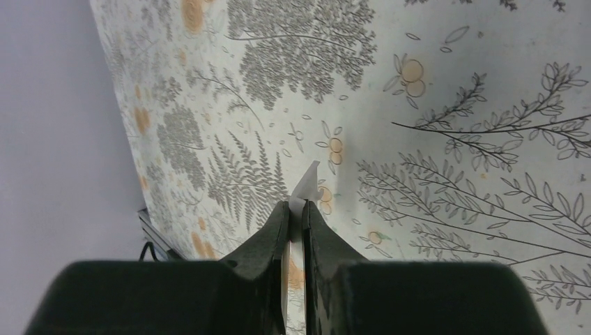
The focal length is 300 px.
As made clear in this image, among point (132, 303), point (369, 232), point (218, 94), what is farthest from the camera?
point (218, 94)

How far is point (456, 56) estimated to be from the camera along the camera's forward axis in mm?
117

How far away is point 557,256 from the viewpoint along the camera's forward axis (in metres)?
0.111

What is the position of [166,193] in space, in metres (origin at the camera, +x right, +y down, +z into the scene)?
(-0.209, 0.036, 0.477)

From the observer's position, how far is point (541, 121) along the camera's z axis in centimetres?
10.3

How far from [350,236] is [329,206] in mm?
23

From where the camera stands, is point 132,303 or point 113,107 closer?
point 132,303

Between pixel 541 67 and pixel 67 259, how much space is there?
81.5 cm

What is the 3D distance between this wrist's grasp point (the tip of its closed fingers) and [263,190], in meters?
0.108

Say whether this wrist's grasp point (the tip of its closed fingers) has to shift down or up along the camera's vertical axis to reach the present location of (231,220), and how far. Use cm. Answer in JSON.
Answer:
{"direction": "down", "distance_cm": 3.5}

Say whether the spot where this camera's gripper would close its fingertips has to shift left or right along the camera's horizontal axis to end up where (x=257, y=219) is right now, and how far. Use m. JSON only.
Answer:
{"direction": "left", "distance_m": 0.036}

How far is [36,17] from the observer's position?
0.537 metres

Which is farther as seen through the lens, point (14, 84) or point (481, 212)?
point (14, 84)

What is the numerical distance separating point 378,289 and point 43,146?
741 millimetres

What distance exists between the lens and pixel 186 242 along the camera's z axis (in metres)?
0.473

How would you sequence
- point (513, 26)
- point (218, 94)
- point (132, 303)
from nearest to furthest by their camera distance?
1. point (132, 303)
2. point (513, 26)
3. point (218, 94)

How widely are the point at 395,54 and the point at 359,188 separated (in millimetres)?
74

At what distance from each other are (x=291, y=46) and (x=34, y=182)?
0.647 meters

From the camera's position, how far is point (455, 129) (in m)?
0.125

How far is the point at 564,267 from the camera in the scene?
110 millimetres

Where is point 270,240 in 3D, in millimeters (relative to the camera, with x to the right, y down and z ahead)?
(-9, 21, 93)

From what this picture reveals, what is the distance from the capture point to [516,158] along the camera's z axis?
111mm

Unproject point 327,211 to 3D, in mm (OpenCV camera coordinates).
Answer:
(19, 27, 200)

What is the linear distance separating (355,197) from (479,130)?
0.254ft

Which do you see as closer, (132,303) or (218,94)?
(132,303)

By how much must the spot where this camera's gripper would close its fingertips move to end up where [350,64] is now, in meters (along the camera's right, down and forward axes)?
(0.028, -0.073, 0.005)

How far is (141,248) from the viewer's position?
2.418ft
